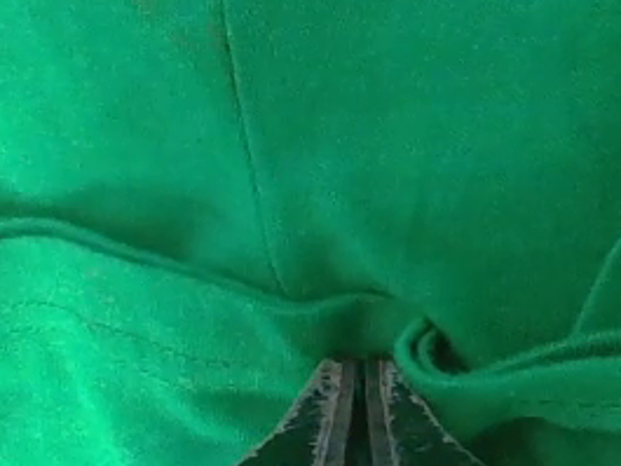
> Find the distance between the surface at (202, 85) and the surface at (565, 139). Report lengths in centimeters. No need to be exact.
6 centimeters.
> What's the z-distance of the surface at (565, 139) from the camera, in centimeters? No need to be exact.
14 centimeters.
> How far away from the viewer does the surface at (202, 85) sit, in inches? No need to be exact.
6 inches.
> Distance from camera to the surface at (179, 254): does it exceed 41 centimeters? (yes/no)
No.
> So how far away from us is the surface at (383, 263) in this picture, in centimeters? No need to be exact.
15 centimeters.
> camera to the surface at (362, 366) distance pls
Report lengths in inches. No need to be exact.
5 inches.
